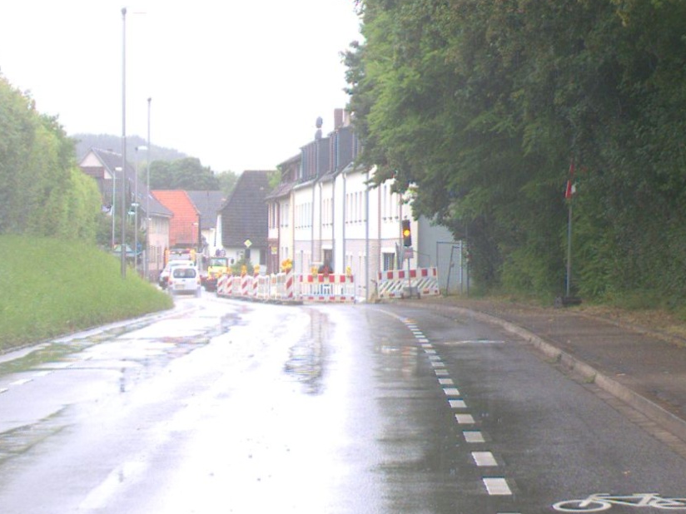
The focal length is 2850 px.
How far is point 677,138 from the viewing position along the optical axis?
3646 cm

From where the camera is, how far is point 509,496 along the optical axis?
51.0 feet

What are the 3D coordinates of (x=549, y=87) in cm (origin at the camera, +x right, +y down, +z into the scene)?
(321, -262, 4439)

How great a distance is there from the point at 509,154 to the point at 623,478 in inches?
1619

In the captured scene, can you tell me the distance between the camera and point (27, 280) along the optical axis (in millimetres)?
48936

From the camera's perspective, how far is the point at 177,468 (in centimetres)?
1748

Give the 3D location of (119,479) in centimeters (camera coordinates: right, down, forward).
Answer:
(-130, 129, 1671)

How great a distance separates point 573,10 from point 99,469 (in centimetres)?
1932

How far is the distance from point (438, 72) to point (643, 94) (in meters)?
15.2

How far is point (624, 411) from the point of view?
2265 cm

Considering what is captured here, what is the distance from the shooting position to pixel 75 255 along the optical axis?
61.6 meters

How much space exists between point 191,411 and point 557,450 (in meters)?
4.96

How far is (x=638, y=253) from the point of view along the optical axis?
165 feet

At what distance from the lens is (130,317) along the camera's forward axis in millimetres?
53508

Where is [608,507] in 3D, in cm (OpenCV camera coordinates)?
(140, 131, 1496)

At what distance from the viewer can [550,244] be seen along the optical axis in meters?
72.3

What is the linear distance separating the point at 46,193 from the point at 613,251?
22368 millimetres

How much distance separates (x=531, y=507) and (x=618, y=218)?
4121cm
